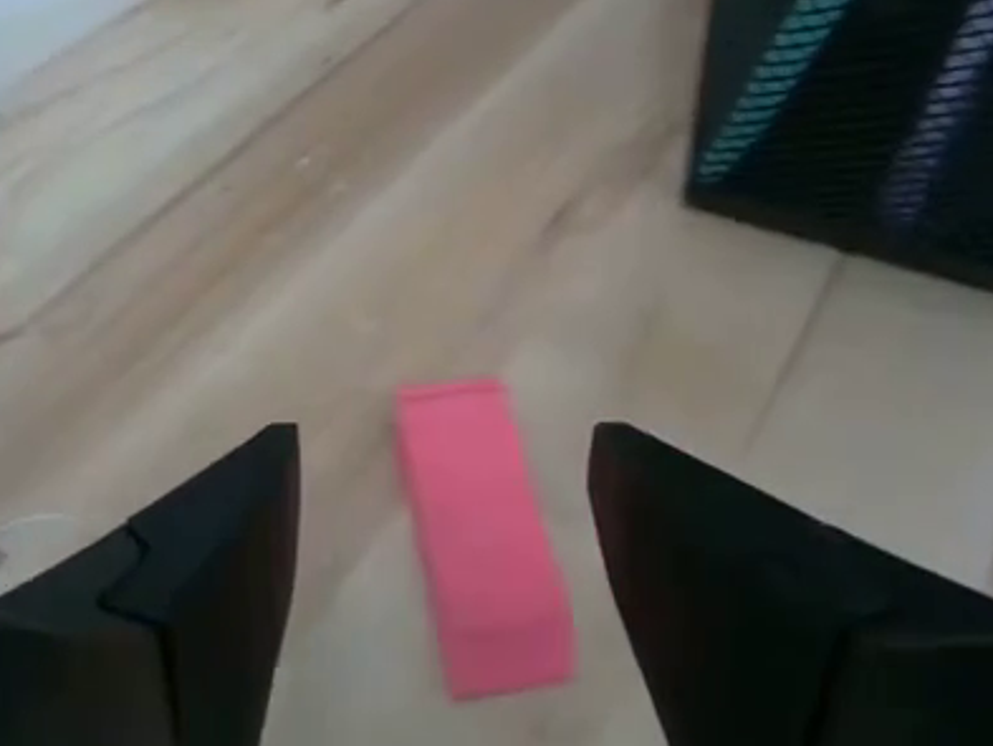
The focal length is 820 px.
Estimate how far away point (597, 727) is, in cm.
12.1
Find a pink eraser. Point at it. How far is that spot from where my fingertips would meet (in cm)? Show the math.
Where the fingertips would meet: pixel (452, 464), depth ≈ 11.0 cm
Pink eraser: pixel (499, 595), depth ≈ 13.0 cm
Forward = object depth − fingertip depth = 13.0 − 11.0 = 2.0 cm
Right of the fingertips ≈ 0.9 cm
Down from the fingertips ≈ 2.5 cm
Distance = √(forward² + right² + down²) = √(2.0² + 0.9² + 2.5²) = 3.3 cm
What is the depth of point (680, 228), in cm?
18.1
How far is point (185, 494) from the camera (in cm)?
8.3
